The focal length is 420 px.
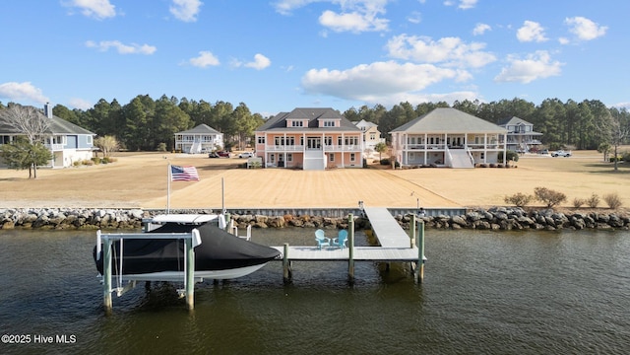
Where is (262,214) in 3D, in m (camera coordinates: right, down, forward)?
(-3.12, 2.19, 24.64)

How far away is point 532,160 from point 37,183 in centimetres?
6843

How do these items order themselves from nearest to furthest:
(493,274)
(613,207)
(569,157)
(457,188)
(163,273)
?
(163,273) < (493,274) < (613,207) < (457,188) < (569,157)

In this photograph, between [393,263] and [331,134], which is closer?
[393,263]

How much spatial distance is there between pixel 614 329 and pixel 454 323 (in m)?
4.42

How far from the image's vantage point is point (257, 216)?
24062mm

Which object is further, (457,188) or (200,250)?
(457,188)

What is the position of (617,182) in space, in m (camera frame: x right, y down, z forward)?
(27.05, 0.48, 37.16)

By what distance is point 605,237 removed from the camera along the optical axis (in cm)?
2152

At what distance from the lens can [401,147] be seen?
56.4m

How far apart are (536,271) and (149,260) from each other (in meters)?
14.4

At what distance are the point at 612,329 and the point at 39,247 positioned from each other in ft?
74.7

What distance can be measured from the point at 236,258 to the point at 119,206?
16.1m

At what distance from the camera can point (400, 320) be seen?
1223cm

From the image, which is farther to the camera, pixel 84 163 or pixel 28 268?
pixel 84 163

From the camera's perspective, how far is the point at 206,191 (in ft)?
104

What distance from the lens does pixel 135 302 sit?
13805mm

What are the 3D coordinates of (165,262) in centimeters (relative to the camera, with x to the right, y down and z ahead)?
(-478, 273, 1332)

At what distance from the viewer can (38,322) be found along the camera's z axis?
39.5 feet

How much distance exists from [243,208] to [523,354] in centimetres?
1750

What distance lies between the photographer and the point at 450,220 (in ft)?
78.0

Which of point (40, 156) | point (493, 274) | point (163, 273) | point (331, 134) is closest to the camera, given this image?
point (163, 273)

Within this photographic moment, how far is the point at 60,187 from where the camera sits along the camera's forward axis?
34719mm
